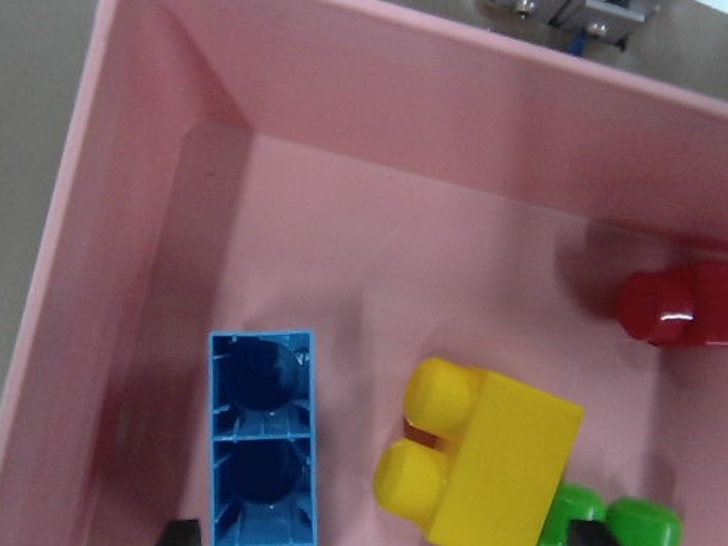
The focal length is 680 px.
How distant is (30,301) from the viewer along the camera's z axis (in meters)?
0.15

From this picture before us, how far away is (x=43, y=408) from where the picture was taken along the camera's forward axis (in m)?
0.17

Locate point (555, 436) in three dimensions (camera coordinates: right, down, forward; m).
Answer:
(0.068, 0.058, 0.242)

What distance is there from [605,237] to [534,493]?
4.46 inches

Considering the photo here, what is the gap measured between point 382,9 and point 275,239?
0.11m

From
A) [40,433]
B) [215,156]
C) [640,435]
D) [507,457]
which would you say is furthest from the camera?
[640,435]

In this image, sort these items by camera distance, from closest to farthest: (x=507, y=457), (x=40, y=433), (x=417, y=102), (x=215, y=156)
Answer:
(x=40, y=433), (x=417, y=102), (x=507, y=457), (x=215, y=156)

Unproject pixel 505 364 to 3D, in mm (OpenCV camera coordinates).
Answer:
(57, 37, 278)

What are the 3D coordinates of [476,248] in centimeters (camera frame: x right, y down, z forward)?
(4.6, -1.0, 27.9)

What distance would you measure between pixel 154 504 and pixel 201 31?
0.549 ft

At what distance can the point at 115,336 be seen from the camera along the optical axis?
0.775 feet

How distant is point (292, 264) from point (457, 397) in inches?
3.18

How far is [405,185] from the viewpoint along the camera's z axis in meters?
0.28

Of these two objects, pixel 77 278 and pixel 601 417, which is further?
pixel 601 417

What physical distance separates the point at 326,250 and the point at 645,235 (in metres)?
0.14

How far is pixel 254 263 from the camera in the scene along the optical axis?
0.863ft

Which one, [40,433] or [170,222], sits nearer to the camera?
[40,433]

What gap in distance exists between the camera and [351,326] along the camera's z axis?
26.8 cm

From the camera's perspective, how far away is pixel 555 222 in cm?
28.6

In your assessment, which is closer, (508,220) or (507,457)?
(507,457)

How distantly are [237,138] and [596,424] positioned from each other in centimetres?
18.6

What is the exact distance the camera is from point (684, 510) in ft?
0.94

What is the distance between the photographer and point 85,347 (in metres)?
0.20
